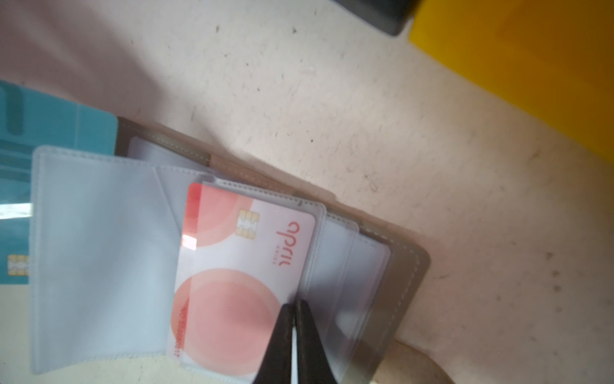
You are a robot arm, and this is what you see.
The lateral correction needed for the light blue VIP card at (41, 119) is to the left.
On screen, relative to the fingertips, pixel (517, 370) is lower.
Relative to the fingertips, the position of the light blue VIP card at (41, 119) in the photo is higher.
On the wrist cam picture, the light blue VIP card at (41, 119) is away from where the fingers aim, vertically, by 7cm up.
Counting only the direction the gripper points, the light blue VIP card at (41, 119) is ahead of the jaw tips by 2cm.
